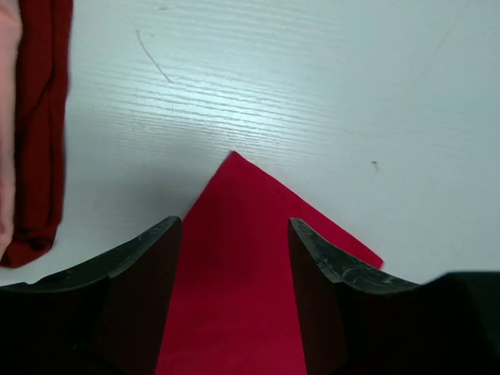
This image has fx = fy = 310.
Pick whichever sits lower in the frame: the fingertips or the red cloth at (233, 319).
the red cloth at (233, 319)

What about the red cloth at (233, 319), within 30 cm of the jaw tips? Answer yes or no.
yes

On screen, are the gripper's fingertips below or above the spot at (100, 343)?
above

